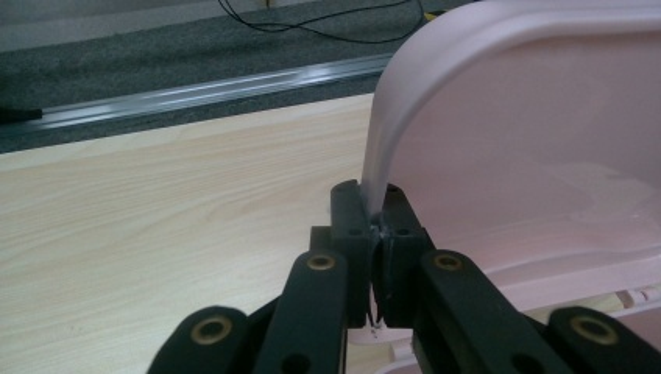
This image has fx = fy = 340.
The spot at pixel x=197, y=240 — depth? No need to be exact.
Around 12 inches
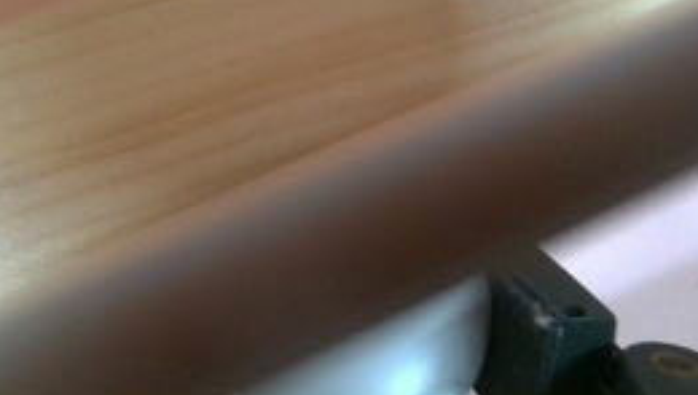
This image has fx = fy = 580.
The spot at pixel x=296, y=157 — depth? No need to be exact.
Around 5 inches
